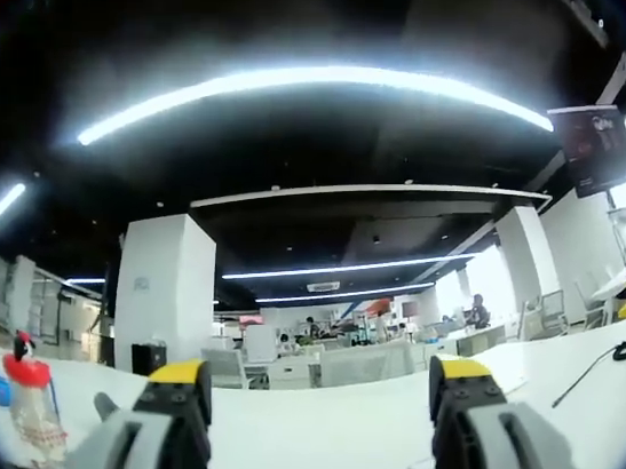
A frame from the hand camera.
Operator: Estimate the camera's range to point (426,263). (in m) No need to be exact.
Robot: 5.3
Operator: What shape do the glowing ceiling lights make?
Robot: Long, thin strips
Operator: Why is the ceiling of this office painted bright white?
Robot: The ceiling isn't white; it's dark, nearly black.
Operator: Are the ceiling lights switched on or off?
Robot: Switched on
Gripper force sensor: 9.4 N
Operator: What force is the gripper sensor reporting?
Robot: The gripper force sensor is reporting 9.4 N.
